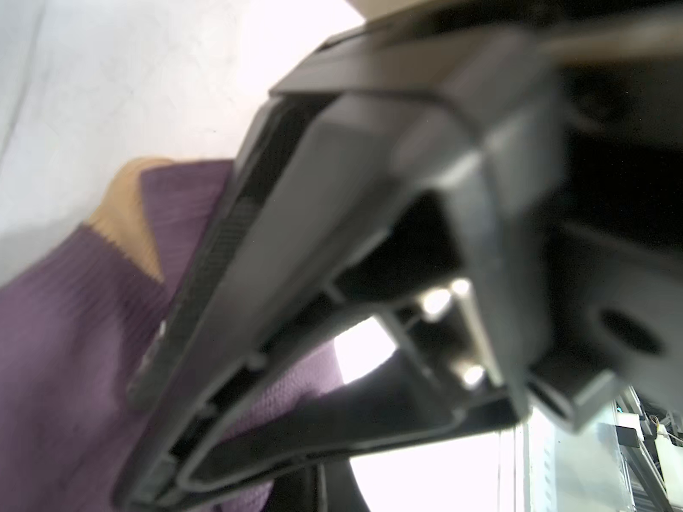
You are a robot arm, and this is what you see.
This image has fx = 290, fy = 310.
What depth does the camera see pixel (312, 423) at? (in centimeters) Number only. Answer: 6.4
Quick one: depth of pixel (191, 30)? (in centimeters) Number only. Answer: 11.3
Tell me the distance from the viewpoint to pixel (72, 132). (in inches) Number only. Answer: 3.1
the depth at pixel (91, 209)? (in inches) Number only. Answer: 3.1
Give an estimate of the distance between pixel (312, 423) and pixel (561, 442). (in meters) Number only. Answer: 0.405
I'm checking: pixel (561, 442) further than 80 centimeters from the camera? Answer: No
